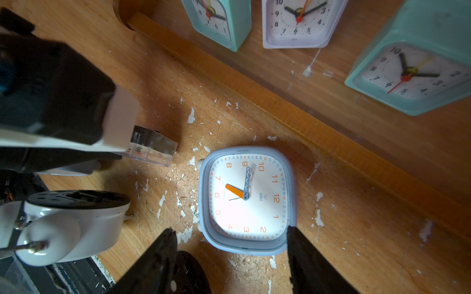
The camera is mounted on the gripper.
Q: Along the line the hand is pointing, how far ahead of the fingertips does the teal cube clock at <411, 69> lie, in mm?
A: 57
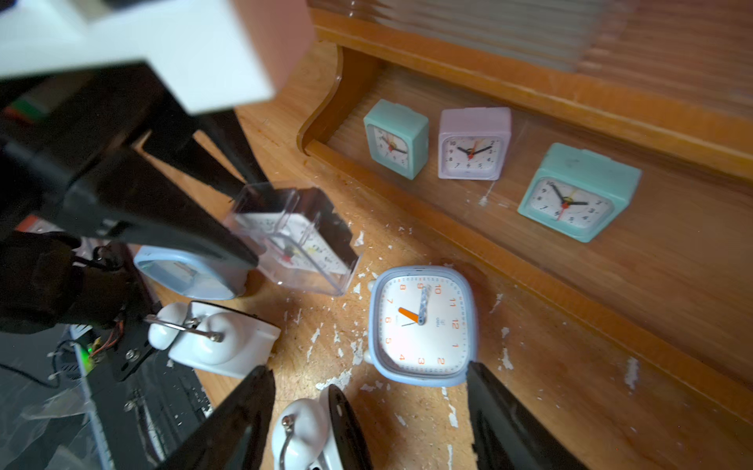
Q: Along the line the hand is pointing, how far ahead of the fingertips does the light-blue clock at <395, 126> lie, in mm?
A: 208
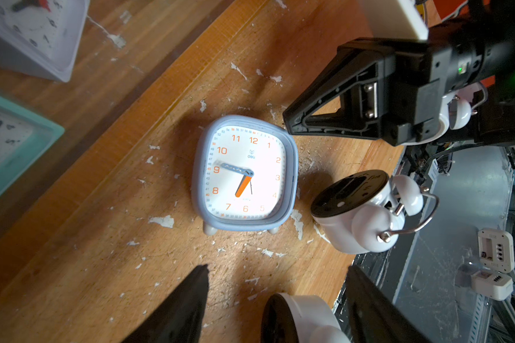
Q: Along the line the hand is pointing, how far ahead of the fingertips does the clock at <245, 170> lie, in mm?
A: 82
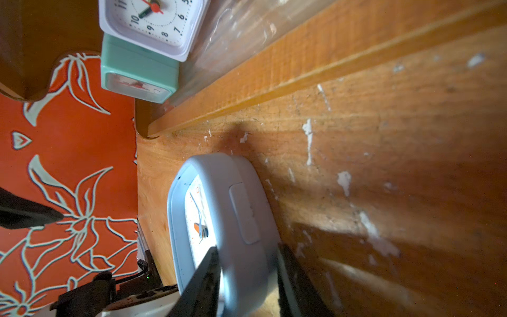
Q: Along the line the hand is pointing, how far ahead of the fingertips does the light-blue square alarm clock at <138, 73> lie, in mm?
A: 105
